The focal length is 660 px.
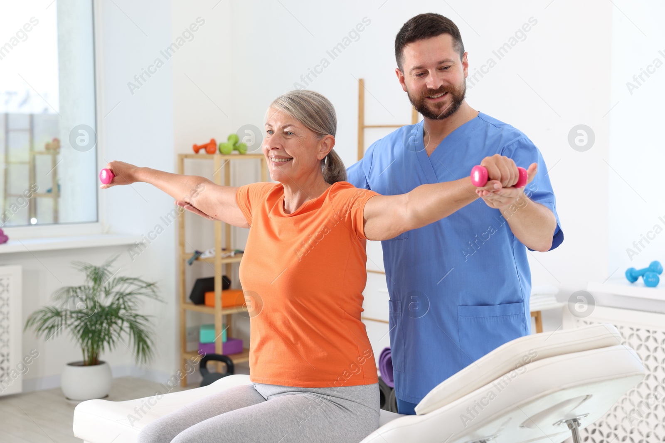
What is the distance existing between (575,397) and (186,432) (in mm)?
768

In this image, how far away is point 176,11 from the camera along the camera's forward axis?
3.91 m

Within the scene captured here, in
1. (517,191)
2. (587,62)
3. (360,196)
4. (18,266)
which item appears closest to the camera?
(517,191)

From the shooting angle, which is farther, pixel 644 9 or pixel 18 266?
pixel 18 266

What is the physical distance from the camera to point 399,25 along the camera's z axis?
332 centimetres

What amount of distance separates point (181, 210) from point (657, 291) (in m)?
2.56

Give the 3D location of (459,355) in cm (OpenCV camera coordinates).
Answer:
(31, 33, 162)

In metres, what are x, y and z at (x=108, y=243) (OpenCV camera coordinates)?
(-1.35, 0.13, 4.00)

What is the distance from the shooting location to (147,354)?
13.3 feet

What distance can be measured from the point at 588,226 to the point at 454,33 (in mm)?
1501

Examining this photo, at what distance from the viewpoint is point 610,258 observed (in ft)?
9.21

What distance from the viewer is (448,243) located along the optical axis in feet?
5.30

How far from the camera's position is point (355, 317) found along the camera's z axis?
149 centimetres

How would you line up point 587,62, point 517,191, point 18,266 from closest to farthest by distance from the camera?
1. point 517,191
2. point 587,62
3. point 18,266

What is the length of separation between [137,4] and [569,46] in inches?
104

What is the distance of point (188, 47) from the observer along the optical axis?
399 cm

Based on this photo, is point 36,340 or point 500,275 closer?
point 500,275

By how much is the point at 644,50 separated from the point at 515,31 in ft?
1.75

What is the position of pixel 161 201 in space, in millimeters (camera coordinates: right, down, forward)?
(-1031, -123, 4020)

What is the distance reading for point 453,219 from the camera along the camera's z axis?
1608mm

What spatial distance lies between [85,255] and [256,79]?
4.90ft

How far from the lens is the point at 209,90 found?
415cm

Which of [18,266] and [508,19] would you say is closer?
[508,19]
